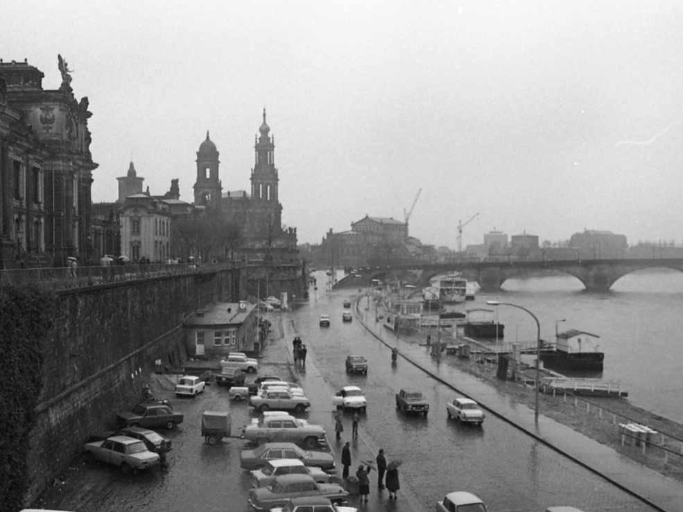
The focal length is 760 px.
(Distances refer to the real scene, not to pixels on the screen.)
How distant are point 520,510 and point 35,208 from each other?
3961 centimetres

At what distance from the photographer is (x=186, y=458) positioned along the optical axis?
91.5 feet

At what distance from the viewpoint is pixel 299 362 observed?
176 feet

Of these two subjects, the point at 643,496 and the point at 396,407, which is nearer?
the point at 643,496

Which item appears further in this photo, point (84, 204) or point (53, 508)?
point (84, 204)

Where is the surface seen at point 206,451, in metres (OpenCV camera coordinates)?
(-5.24, 7.62, 29.00)

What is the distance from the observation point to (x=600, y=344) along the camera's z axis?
264 feet

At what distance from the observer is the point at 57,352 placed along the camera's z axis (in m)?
26.4

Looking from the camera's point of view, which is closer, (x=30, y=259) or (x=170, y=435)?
(x=170, y=435)

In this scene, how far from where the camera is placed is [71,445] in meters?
26.9

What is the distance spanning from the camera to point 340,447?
30020mm

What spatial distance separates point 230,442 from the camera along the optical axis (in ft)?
100

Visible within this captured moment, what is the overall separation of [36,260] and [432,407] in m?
22.2

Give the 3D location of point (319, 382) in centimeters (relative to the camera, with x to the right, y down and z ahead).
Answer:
(-140, 789, 4686)

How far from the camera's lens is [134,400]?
3796 cm

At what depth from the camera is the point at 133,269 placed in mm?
41480

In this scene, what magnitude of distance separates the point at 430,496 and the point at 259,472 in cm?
553

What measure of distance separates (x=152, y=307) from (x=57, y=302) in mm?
20203

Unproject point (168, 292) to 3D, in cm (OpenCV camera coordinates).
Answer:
(-1207, 256, 5206)

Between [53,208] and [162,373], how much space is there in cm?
1604

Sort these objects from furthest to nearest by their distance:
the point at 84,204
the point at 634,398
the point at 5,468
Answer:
1. the point at 84,204
2. the point at 634,398
3. the point at 5,468

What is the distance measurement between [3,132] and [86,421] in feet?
58.9

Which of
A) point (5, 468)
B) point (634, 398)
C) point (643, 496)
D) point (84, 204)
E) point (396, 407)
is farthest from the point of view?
point (84, 204)
